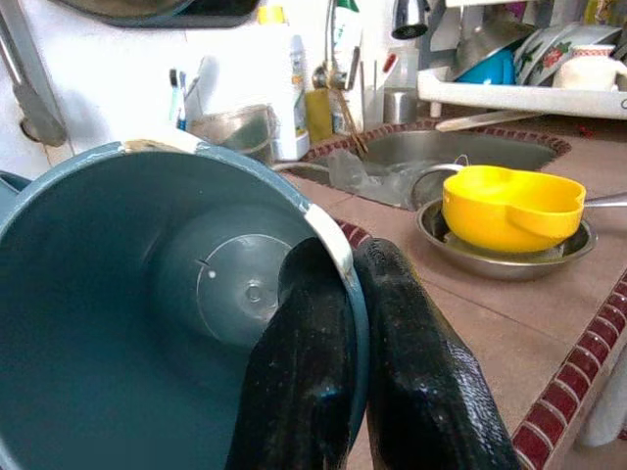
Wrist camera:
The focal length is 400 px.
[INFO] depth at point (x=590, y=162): 578 millimeters.
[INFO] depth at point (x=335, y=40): 723 millimeters.
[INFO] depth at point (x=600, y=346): 266 millimeters.
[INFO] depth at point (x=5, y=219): 69 millimeters.
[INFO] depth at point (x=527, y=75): 786 millimeters.
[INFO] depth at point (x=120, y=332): 120 millimeters.
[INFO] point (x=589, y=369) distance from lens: 248 millimeters.
